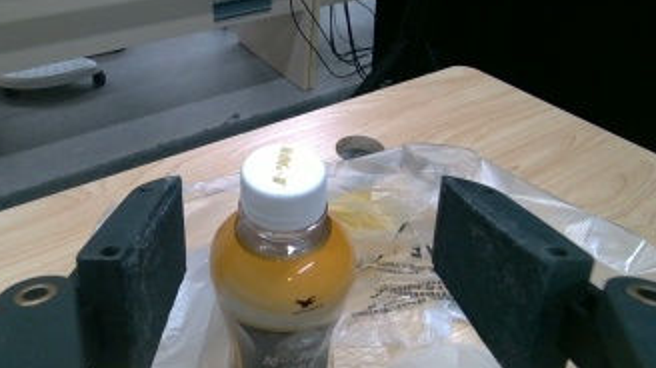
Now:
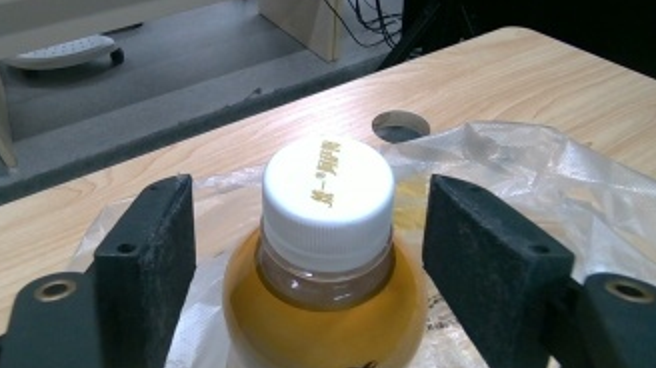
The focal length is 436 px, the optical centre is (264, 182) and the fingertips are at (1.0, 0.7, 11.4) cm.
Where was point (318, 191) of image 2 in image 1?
[277, 176]
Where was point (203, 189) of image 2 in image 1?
[190, 192]
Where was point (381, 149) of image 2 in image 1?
[336, 164]
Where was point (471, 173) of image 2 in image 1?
[407, 183]
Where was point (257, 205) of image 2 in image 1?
[235, 207]
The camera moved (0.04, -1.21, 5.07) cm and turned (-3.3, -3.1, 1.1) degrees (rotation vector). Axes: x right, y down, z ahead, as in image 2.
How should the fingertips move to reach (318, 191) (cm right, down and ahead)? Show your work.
In image 1: (277, 176)
Lens distortion: small
With the camera's turn undone = (277, 176) rotated by (3.3, 3.1, -1.1) degrees = (300, 150)
Disparity in y = 150 − 191 = -41 px
Pixels from centre = 150 − 182 = -32 px
Depth = (focal length × move down − pixels from centre × move ahead) / disparity = (436 × (-1.21) − (-32) × 5.07) / (-41) = (-527.56 − (-162.24)) / (-41) = -365.32 / (-41) = 8.9 cm
Right of the camera = (x − centre x) × depth / focal length = (318 − 264) × 8.9 / 436 = 1.1 cm
Down from the camera = (y − centre y) × depth / focal length = (191 − 182) × 8.9 / 436 = 0.2 cm
From the fingertips = (right, down, depth) − fingertips = (1.1, 0.2, 8.9) − (1.0, 0.7, 11.4) = (0.1, -0.5, -2.5) cm
Between the fingers? maybe
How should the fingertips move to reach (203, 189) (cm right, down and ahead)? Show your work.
In image 1: (190, 192)
Lens distortion: small
With the camera's turn undone = (190, 192) rotated by (3.3, 3.1, -1.1) degrees = (214, 168)
Disparity in y = 168 − 189 = -21 px
Pixels from centre = 168 − 182 = -14 px
Depth = (focal length × move down − pixels from centre × move ahead) / disparity = (436 × (-1.21) − (-14) × 5.07) / (-21) = (-527.56 − (-70.98)) / (-21) = -456.58 / (-21) = 21.7 cm
Right of the camera = (x − centre x) × depth / focal length = (203 − 264) × 21.7 / 436 = -3.0 cm
Down from the camera = (y − centre y) × depth / focal length = (189 − 182) × 21.7 / 436 = 0.3 cm
From the fingertips = (right, down, depth) − fingertips = (-3.0, 0.3, 21.7) − (1.0, 0.7, 11.4) = (-4.0, -0.4, 10.3) cm
Between the fingers? no
